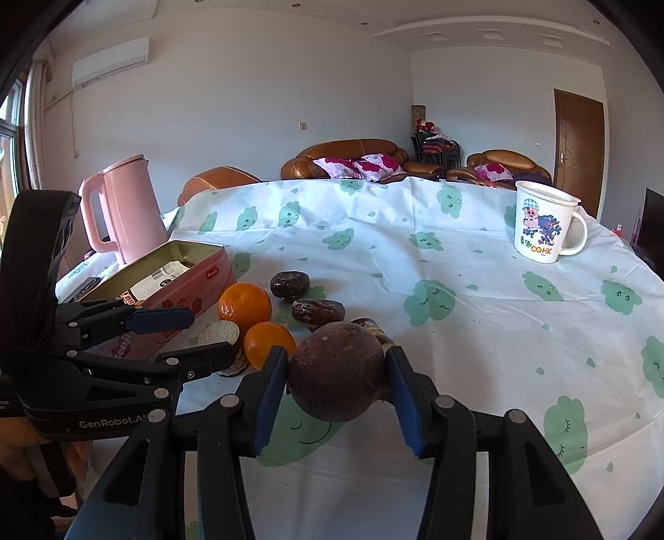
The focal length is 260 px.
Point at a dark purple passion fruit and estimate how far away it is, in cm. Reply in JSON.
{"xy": [335, 370], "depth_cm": 10.3}
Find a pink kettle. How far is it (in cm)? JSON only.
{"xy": [124, 207], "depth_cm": 36.6}
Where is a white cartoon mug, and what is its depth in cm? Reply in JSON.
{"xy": [542, 226], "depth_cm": 24.2}
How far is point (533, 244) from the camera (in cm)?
26.5
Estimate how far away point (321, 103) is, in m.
2.634
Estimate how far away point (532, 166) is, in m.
2.493
